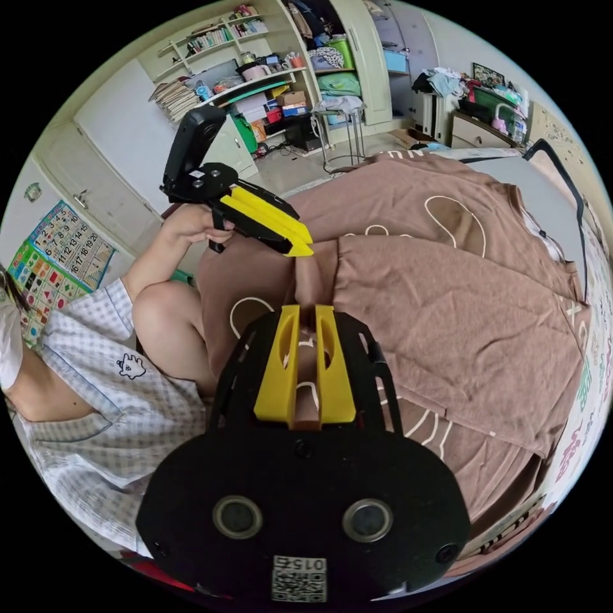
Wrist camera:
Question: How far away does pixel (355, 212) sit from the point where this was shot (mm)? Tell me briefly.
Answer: Pixel (355, 212) is at a depth of 266 millimetres.

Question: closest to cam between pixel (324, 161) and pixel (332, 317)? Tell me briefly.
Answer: Between pixel (324, 161) and pixel (332, 317), the lens is nearest to pixel (332, 317).

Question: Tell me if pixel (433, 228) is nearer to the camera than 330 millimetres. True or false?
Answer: True

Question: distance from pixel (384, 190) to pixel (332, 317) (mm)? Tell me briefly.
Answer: The Euclidean distance from pixel (384, 190) to pixel (332, 317) measures 306 millimetres.

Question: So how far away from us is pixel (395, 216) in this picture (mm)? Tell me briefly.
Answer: From the lens, pixel (395, 216) is about 245 millimetres away.

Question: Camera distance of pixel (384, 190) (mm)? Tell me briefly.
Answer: The depth of pixel (384, 190) is 271 millimetres.

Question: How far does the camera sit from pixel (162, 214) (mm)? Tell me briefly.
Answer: The estimated depth of pixel (162, 214) from the camera is 1923 millimetres.

